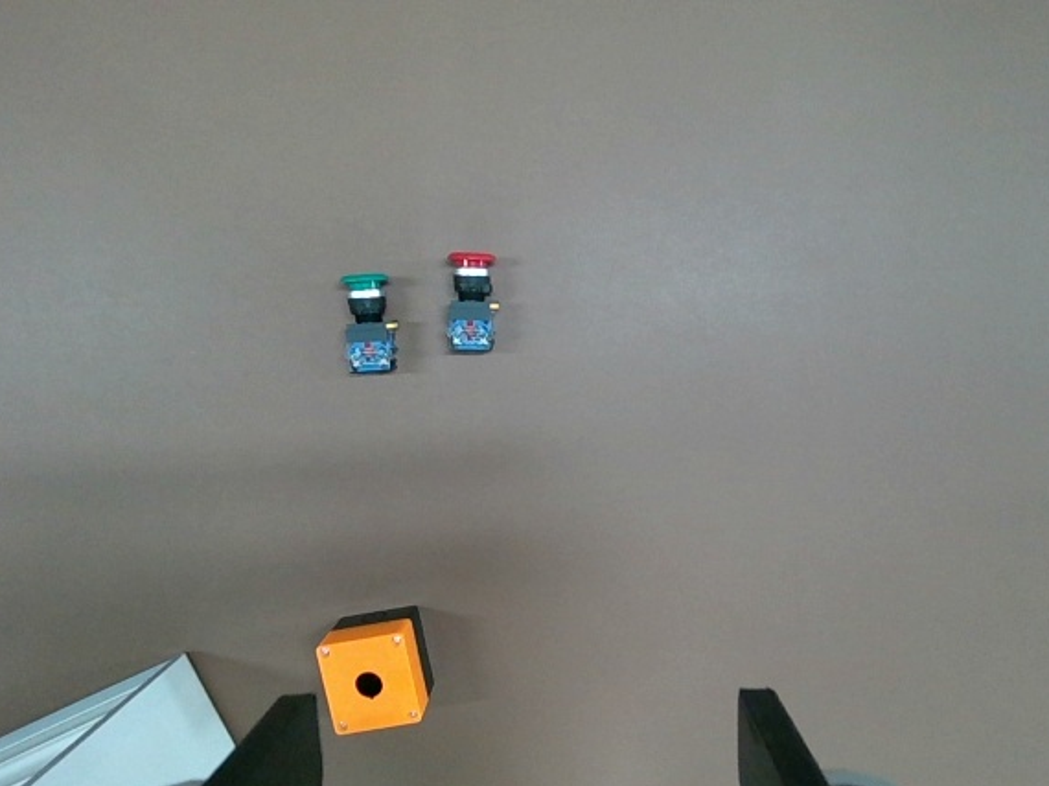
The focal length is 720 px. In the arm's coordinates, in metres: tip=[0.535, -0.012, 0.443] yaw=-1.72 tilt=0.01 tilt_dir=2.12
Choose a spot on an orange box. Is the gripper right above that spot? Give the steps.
Orange box: at (374, 658)
Going straight down, the gripper lands at: (563, 449)
Offset right in the image: about -0.153 m
Offset up in the image: about -0.159 m
Image right, in the arm's axes = (cos(yaw), sin(yaw)) = (cos(-1.72), sin(-1.72)) = (-0.149, -0.989)
Image up, in the arm's axes = (-sin(yaw), cos(yaw)) = (0.989, -0.149)
Move = offset right * image right + offset up * image up = -0.153 * (-0.149, -0.989) + (-0.159) * (0.989, -0.149) = (-0.134, 0.175) m
Goal = tip + move = (0.535, -0.012) + (-0.134, 0.175) = (0.401, 0.163) m
Distance to move = sqrt((-0.134)^2 + 0.175^2) = 0.220 m
Lined up (within 0.02 m)? 0.220 >= 0.02, so no
